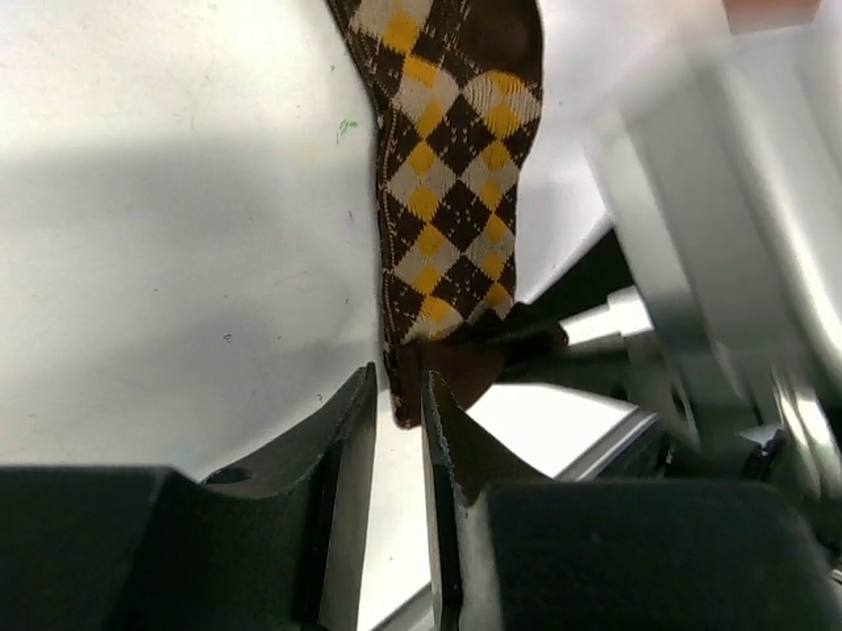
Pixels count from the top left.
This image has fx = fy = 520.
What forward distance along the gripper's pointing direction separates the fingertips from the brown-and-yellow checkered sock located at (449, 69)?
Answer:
10.3 cm
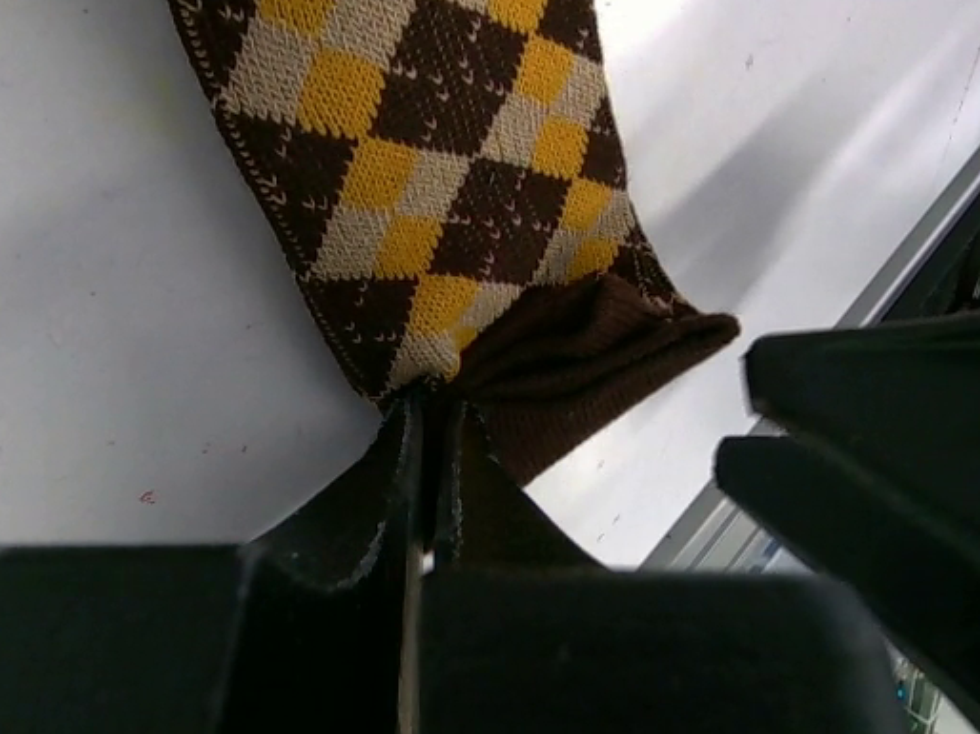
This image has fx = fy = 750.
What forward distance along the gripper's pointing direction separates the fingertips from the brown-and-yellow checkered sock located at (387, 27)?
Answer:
2.4 cm
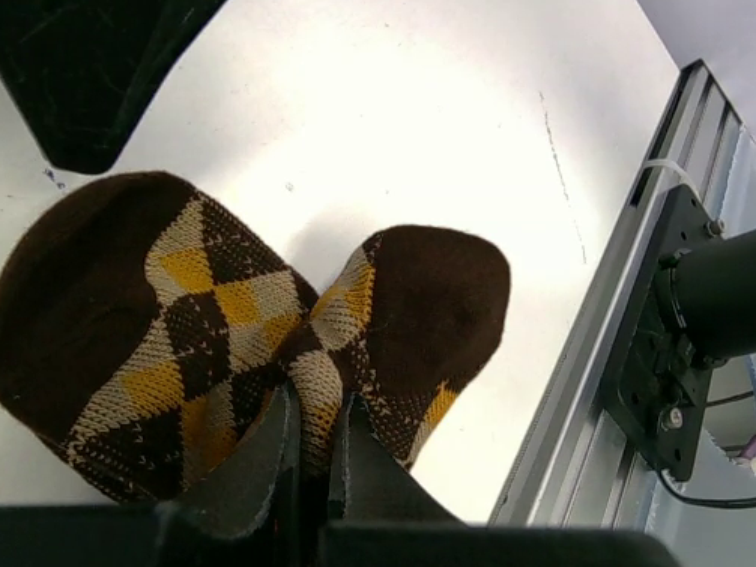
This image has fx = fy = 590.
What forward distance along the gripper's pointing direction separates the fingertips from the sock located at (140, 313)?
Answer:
0.9 cm
